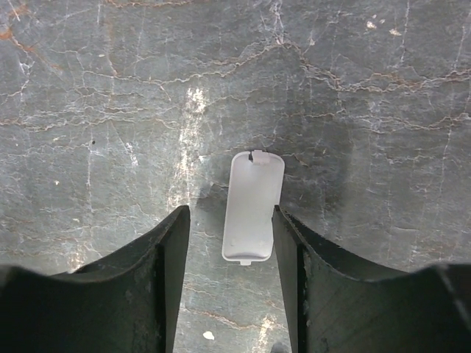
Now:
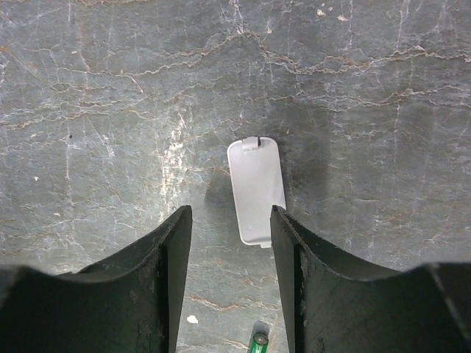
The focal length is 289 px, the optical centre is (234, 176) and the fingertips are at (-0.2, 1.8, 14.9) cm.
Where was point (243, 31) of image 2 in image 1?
[283, 42]
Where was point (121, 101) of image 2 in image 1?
[147, 109]
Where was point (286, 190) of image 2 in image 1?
[316, 212]
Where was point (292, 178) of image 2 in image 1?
[325, 200]
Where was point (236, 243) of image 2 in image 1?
[260, 263]
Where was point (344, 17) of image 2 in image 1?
[397, 31]
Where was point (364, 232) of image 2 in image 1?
[399, 262]
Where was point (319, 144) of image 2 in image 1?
[357, 167]
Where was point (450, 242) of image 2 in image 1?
out of view
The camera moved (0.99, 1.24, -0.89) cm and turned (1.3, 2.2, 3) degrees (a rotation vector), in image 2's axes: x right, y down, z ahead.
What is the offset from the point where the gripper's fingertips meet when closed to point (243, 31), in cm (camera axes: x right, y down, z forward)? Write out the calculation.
In image 1: (283, 42)
Lens distortion: small
Corrected for the turn = (283, 42) rotated by (-1.3, -2.2, -3) degrees = (264, 49)
Parallax in x = 264 - 243 = 21 px
Pixels from centre = 264 - 234 = 30 px
Depth = (focal length * move right - pixels from centre * move ahead) / parallax = (289 * 0.99 - 30 * (-0.89)) / 21 = (286.11 - (-26.7)) / 21 = 312.81 / 21 = 14.9 cm
Right of the camera = (x - centre x) * depth / focal length = (243 - 234) * 14.9 / 289 = 0.5 cm
Down from the camera = (y - centre y) * depth / focal length = (31 - 176) * 14.9 / 289 = -7.5 cm
From the fingertips = (right, down, depth) - fingertips = (0.5, -7.5, 14.9) - (-0.2, 1.8, 14.9) = (0.7, -9.3, 0.0) cm
Between the fingers? no
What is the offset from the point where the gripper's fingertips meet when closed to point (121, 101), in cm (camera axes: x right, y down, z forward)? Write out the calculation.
In image 1: (147, 109)
Lens distortion: small
Corrected for the turn = (147, 109) rotated by (-1.3, -2.2, -3) degrees = (132, 120)
Parallax in y = 120 - 101 = 19 px
Pixels from centre = 120 - 176 = -56 px
Depth = (focal length * move down - pixels from centre * move ahead) / parallax = (289 * 1.24 - (-56) * (-0.89)) / 19 = (358.36 - 49.84) / 19 = 308.52 / 19 = 16.2 cm
Right of the camera = (x - centre x) * depth / focal length = (121 - 234) * 16.2 / 289 = -6.3 cm
Down from the camera = (y - centre y) * depth / focal length = (101 - 176) * 16.2 / 289 = -4.2 cm
From the fingertips = (right, down, depth) - fingertips = (-6.3, -4.2, 16.2) - (-0.2, 1.8, 14.9) = (-6.1, -6.0, 1.3) cm
Between the fingers? no
